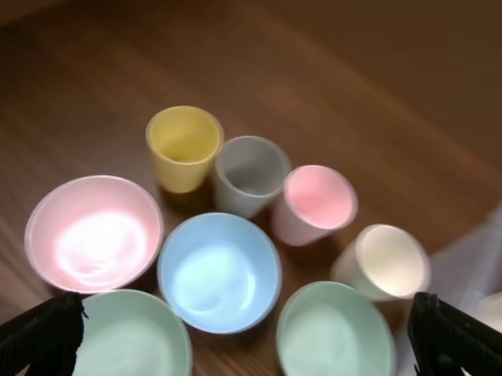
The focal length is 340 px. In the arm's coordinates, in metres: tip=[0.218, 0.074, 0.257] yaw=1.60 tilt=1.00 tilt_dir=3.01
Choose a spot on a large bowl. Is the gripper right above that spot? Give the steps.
Large bowl: at (93, 231)
Spot straight below the gripper: (182, 358)
Offset right in the image ≈ -0.104 m
Offset up in the image ≈ 0.123 m
Image right, in the arm's axes = (cos(yaw), sin(yaw)) = (cos(1.60), sin(1.60)) = (-0.029, 1.000)
Image up, in the arm's axes = (-sin(yaw), cos(yaw)) = (-1.000, -0.029)
Move = offset right × image right + offset up × image up = -0.104 × (-0.029, 1.000) + 0.123 × (-1.000, -0.029) = (-0.120, -0.108) m
New position = tip + move = (0.218, 0.074) + (-0.120, -0.108) = (0.098, -0.034) m
Length of the move = √((-0.120)² + (-0.108)²) = 0.161 m
Lined up (within 0.02 m)? 0.161 ≥ 0.02, so no
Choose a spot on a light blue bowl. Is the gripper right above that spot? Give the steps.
Light blue bowl: at (219, 266)
Spot straight below the gripper: (182, 358)
Offset right in the image ≈ 0.034 m
Offset up in the image ≈ 0.095 m
Image right, in the arm's axes = (cos(yaw), sin(yaw)) = (cos(1.60), sin(1.60)) = (-0.029, 1.000)
Image up, in the arm's axes = (-sin(yaw), cos(yaw)) = (-1.000, -0.029)
Move = offset right × image right + offset up × image up = 0.034 × (-0.029, 1.000) + 0.095 × (-1.000, -0.029) = (-0.096, 0.031) m
New position = tip + move = (0.218, 0.074) + (-0.096, 0.031) = (0.122, 0.105) m
Length of the move = √((-0.096)² + 0.031²) = 0.101 m
Lined up (within 0.02 m)? 0.101 ≥ 0.02, so no
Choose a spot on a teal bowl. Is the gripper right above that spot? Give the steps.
Teal bowl: at (335, 343)
Spot straight below the gripper: (182, 358)
Offset right in the image ≈ 0.165 m
Offset up in the image ≈ 0.020 m
Image right, in the arm's axes = (cos(yaw), sin(yaw)) = (cos(1.60), sin(1.60)) = (-0.029, 1.000)
Image up, in the arm's axes = (-sin(yaw), cos(yaw)) = (-1.000, -0.029)
Move = offset right × image right + offset up × image up = 0.165 × (-0.029, 1.000) + 0.020 × (-1.000, -0.029) = (-0.025, 0.164) m
New position = tip + move = (0.218, 0.074) + (-0.025, 0.164) = (0.193, 0.238) m
Length of the move = √((-0.025)² + 0.164²) = 0.166 m
Lined up (within 0.02 m)? 0.166 ≥ 0.02, so no
